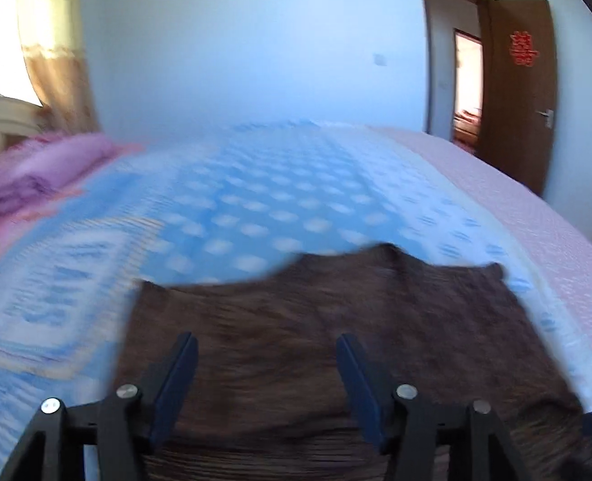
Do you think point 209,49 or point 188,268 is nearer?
point 188,268

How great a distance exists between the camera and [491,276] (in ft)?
0.860

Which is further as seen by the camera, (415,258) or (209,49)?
(209,49)

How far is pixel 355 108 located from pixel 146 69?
1672 millimetres

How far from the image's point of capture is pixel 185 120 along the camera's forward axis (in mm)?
1925

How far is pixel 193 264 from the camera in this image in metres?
0.317

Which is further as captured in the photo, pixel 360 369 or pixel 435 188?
pixel 435 188

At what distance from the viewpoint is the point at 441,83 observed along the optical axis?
3.179 metres

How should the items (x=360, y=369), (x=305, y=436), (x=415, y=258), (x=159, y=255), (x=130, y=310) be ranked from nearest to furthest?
(x=360, y=369), (x=305, y=436), (x=130, y=310), (x=415, y=258), (x=159, y=255)

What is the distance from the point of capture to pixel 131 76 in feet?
5.410

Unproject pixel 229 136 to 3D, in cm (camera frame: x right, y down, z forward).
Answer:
(-23.5, -39.0, 95.4)

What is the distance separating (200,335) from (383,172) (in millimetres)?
515

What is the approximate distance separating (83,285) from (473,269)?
0.478m

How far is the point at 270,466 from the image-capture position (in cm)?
13.1

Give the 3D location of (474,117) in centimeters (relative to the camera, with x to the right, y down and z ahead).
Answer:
(307.3, -212.8, 363.5)

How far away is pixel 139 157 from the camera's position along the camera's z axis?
824 mm

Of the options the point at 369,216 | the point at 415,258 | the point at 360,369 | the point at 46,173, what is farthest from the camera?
the point at 46,173

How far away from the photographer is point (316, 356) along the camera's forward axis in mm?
200

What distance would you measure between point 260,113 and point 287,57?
1.671 ft

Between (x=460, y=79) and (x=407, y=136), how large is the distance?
3.718 metres

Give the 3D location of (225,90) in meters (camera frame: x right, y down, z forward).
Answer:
(-0.501, -1.157, 1.841)

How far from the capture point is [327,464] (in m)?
0.131

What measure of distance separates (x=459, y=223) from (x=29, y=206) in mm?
1035
